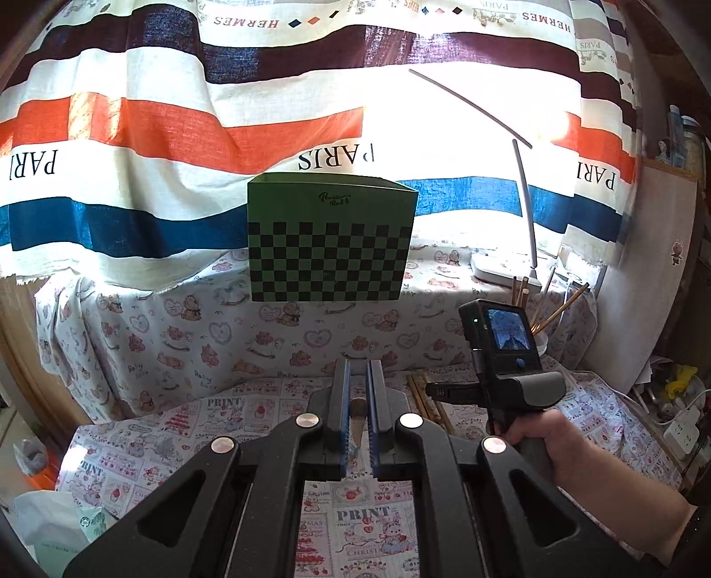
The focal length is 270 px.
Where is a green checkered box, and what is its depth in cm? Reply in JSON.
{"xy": [331, 240], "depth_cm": 27.6}
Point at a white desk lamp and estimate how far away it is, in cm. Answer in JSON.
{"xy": [525, 200], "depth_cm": 35.7}
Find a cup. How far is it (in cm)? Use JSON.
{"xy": [543, 340], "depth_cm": 35.9}
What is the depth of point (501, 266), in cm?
41.8
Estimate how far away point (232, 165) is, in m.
0.273
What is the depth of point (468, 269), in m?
0.451
